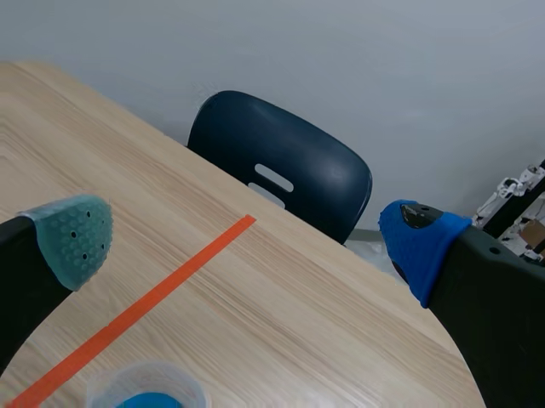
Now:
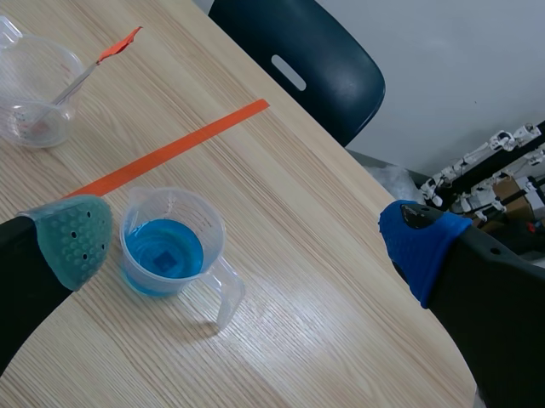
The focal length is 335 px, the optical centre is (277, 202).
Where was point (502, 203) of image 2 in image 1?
[536, 251]
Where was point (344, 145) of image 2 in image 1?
[344, 241]
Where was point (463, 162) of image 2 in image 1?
[478, 217]
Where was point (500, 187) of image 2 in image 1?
[527, 233]
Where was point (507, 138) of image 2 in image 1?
[515, 184]
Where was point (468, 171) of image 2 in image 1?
[486, 224]
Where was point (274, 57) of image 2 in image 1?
[257, 166]
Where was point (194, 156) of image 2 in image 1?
[179, 298]
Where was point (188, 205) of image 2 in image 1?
[164, 376]
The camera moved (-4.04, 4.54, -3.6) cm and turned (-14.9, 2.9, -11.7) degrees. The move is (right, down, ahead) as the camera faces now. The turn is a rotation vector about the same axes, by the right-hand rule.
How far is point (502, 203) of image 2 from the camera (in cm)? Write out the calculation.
Same point in image 1: (536, 251)
Lens distortion: small
Corrected for the turn = (536, 251) rotated by (14.9, -2.9, 11.7) degrees = (499, 211)
Shift in y = 211 − 203 = 8 px, too small to triangulate
Depth by eye ≈ 199.9 cm
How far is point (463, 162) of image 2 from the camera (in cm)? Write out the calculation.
Same point in image 1: (478, 217)
Lens distortion: small
Corrected for the turn = (478, 217) rotated by (14.9, -2.9, 11.7) degrees = (459, 169)
Shift in y = 169 − 162 = 7 px, too small to triangulate
Depth by eye ≈ 200.7 cm
